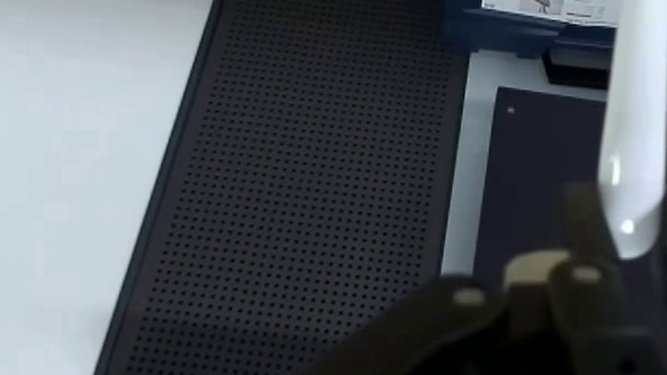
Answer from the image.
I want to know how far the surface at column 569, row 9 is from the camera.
Somewhere near 842 mm.
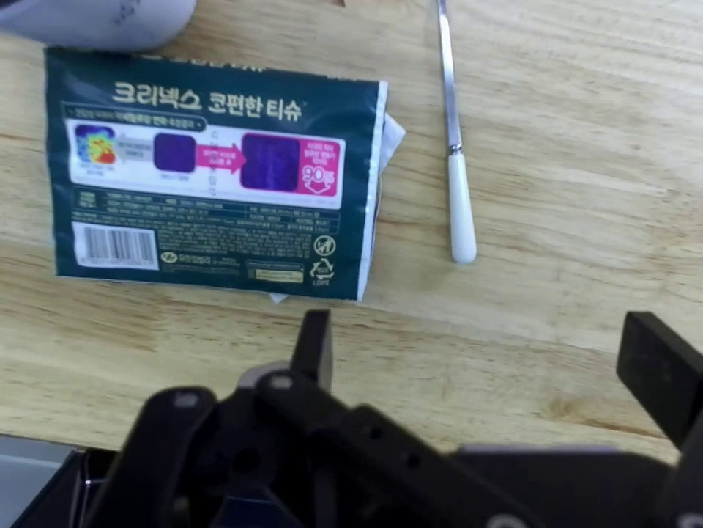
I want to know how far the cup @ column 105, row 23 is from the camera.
Somewhere near 206 mm.
